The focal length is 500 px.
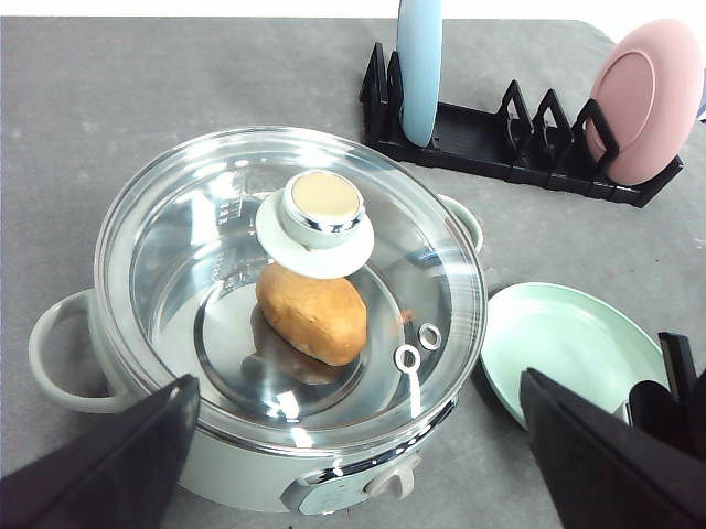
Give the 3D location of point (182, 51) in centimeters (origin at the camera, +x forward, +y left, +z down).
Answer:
(65.0, 23.8, -27.4)

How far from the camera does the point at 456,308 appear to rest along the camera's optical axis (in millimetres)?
351

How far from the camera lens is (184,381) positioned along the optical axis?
119mm

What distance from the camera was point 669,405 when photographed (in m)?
0.34

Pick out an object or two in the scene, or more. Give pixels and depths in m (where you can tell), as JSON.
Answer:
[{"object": "black slotted rack", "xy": [496, 144], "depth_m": 0.697}, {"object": "steamer", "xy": [237, 468], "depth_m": 0.268}, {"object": "closed glass lid", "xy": [200, 220]}, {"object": "rounded orange-brown potato", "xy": [314, 312], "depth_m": 0.347}, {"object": "green plate", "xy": [574, 347], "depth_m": 0.524}, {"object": "leaning pink plate", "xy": [650, 99], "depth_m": 0.576}]

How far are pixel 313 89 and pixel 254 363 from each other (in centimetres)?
42.9

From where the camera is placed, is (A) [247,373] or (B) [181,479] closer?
(B) [181,479]

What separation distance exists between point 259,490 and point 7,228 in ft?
1.09

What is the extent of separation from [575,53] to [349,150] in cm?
75.8

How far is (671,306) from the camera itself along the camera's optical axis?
604 mm

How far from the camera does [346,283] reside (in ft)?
1.20

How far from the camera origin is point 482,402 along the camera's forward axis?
458 mm

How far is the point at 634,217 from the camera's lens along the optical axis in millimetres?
693

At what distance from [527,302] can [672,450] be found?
0.46 meters

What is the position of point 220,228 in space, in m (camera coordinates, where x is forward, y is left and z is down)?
(0.386, 0.113, -0.027)

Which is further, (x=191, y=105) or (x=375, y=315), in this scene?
(x=191, y=105)

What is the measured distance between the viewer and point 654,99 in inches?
22.38

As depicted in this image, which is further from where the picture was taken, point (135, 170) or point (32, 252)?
point (135, 170)
